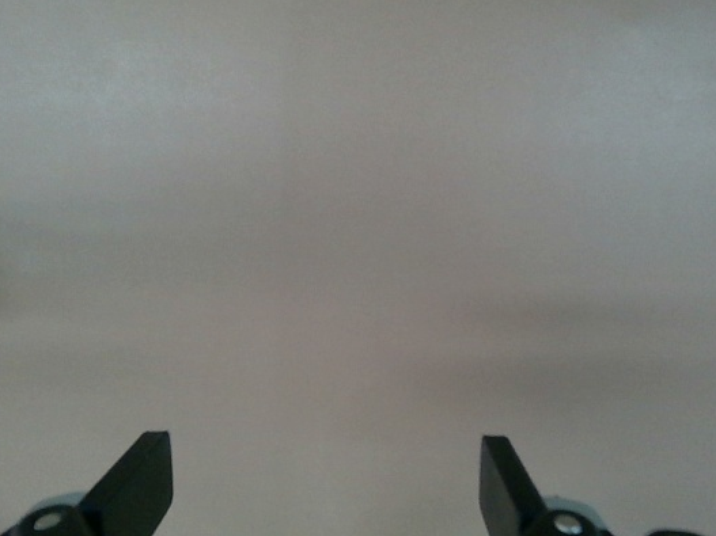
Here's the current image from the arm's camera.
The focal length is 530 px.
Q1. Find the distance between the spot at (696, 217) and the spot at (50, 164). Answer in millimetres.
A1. Approx. 697 mm.

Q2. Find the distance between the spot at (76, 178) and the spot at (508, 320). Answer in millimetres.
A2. Approx. 491 mm.

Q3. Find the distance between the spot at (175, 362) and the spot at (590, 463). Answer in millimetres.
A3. Approx. 496 mm.

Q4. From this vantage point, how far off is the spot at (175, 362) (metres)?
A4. Approx. 0.593 m.

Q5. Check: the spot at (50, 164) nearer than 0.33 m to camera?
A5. No.

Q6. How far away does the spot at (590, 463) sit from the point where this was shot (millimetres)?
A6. Approx. 618 mm.

